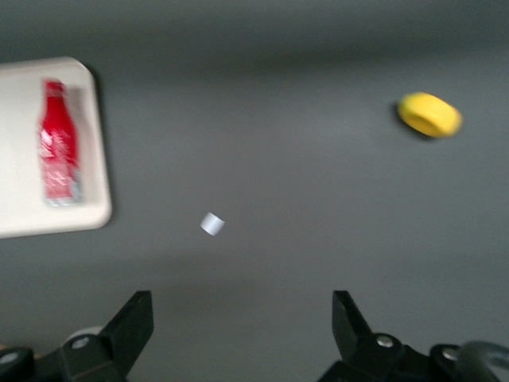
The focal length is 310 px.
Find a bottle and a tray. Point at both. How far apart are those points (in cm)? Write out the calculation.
Bottle: pixel (57, 129), depth ≈ 47.9 cm
Tray: pixel (25, 215), depth ≈ 51.5 cm
Difference in the image plane ≈ 15.9 cm
Depth difference = 51.5 − 47.9 = 3.6 cm
Total distance = √(difference in the image plane² + depth difference²) = √(15.9² + 3.6²) = 16.3 cm
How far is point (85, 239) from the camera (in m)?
0.514
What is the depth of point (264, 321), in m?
0.519
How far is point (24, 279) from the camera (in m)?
0.517
